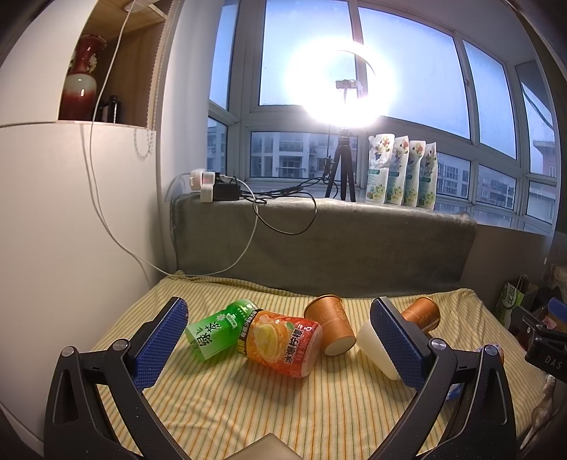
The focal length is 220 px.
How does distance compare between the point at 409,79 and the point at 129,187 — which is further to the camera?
the point at 409,79

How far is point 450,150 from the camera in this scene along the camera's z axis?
1030mm

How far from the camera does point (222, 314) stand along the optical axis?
1.017ft

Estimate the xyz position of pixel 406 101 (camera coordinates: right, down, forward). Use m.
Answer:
(0.798, -0.845, 1.005)

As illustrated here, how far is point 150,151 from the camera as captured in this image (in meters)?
0.46

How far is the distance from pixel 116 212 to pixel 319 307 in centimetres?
44.8

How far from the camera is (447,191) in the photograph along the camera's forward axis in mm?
1143

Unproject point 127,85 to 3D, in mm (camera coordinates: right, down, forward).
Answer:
(-441, -437, 402)

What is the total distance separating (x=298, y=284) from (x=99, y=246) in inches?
17.96

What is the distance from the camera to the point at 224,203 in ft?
1.63

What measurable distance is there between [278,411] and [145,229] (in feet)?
1.63

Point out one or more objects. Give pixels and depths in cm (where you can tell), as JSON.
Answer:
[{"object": "striped yellow cloth", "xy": [247, 400], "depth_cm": 21.8}, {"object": "green cup", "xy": [219, 327], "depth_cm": 28.6}, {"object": "brown paper cup", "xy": [331, 325], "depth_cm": 30.1}, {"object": "white cup", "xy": [374, 345], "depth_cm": 25.9}, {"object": "white cabinet", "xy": [70, 230]}, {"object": "orange fruit-print cup", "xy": [283, 343], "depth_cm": 24.4}]

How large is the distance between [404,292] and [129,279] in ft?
2.24

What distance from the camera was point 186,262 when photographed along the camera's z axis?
0.55 m

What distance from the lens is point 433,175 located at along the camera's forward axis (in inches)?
22.11

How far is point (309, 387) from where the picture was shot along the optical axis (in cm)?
24.2

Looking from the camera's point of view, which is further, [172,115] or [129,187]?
[172,115]

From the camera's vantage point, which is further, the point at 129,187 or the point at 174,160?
the point at 174,160
